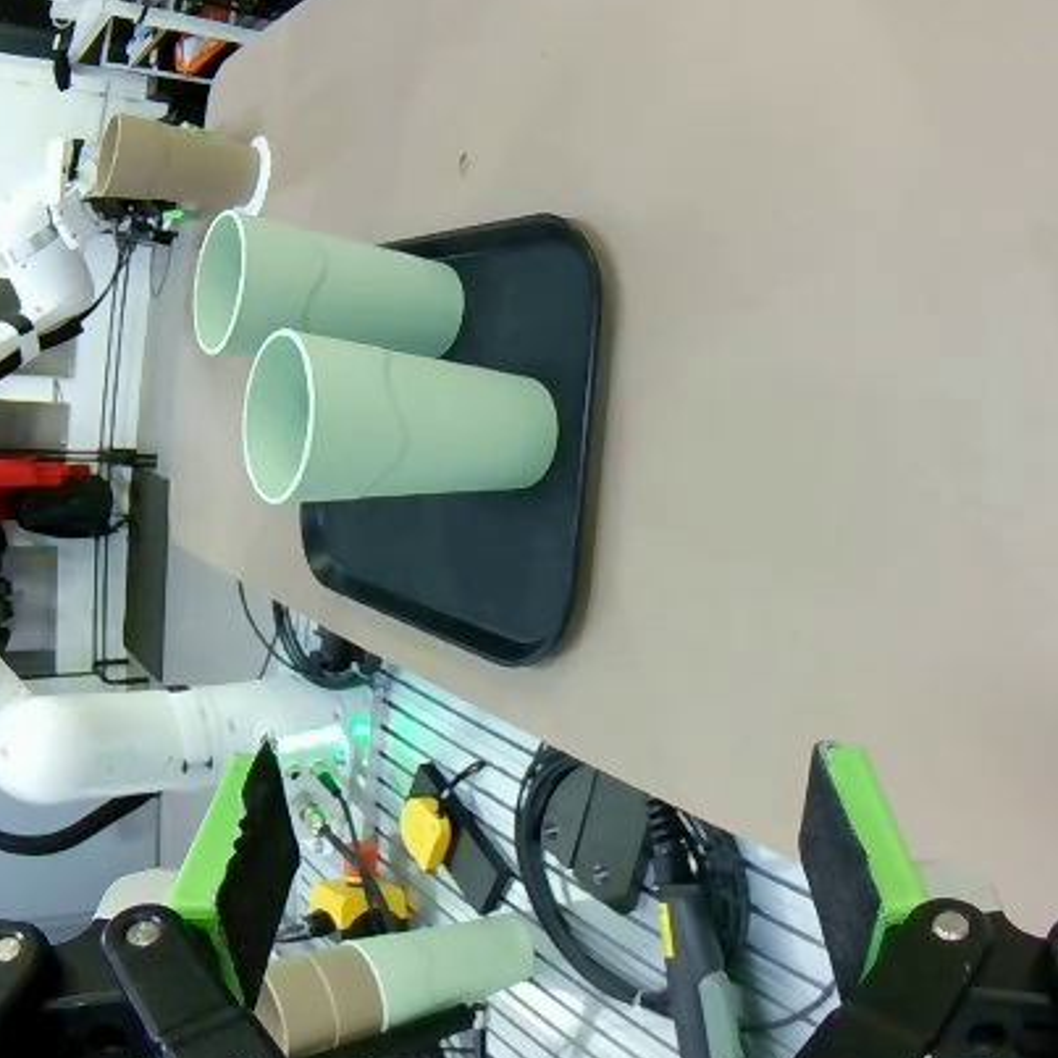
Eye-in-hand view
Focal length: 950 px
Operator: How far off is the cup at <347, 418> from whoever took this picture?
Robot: ~44.1 cm
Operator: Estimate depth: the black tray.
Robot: ~59.9 cm
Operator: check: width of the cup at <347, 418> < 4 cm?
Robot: no
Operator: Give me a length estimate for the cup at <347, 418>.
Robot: ~17.3 cm
